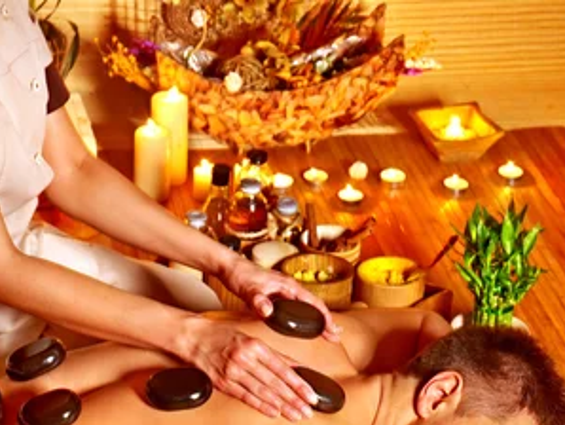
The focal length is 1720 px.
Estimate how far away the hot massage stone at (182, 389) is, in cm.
284.8
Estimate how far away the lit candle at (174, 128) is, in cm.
440.6
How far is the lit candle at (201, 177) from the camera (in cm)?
440.2
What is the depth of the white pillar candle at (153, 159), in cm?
439.1
